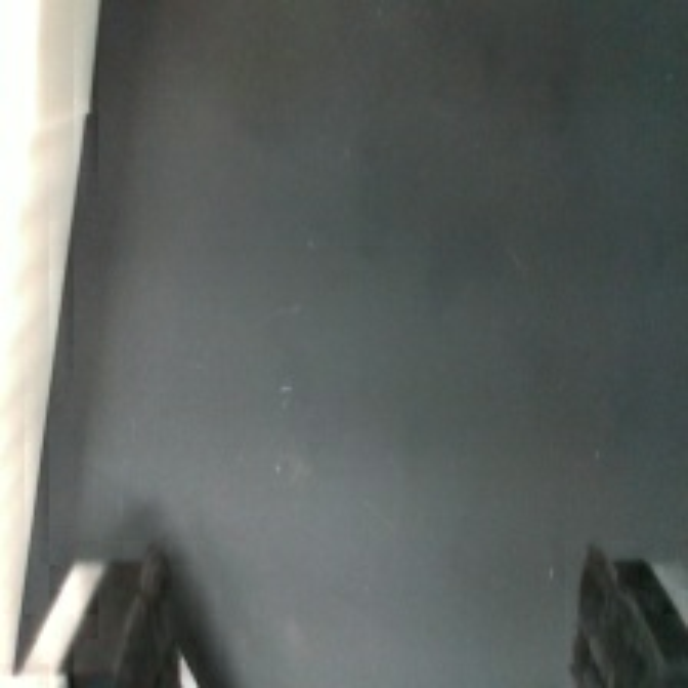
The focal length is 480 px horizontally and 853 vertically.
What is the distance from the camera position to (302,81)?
0.444 ft

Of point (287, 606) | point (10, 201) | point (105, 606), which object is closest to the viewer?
point (105, 606)

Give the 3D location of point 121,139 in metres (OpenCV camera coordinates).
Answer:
(-0.064, -0.031, 0.137)

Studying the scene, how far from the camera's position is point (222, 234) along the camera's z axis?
0.468ft

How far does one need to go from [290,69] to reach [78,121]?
58 mm

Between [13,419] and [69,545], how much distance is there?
1.54 inches

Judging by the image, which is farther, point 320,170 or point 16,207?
point 320,170

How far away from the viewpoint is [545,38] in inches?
5.32

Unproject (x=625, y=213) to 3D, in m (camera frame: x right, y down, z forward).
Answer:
(0.082, -0.021, 0.145)

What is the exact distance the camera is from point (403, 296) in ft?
0.485

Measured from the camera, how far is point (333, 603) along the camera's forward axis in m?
0.167

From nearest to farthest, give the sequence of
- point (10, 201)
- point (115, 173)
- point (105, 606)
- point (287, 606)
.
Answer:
point (105, 606)
point (10, 201)
point (115, 173)
point (287, 606)

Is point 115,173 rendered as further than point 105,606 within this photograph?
Yes

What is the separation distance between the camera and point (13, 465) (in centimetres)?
13.7

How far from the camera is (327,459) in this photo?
157 mm

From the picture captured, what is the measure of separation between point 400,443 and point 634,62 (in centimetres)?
9.2

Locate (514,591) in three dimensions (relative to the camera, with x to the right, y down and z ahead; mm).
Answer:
(57, 49, 169)

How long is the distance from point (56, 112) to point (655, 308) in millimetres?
172

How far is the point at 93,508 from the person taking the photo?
0.517 ft

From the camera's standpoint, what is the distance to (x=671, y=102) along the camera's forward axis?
14.0 centimetres

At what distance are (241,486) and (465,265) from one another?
8.1 cm

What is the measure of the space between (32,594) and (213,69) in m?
0.117

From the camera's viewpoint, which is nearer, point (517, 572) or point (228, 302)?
point (228, 302)
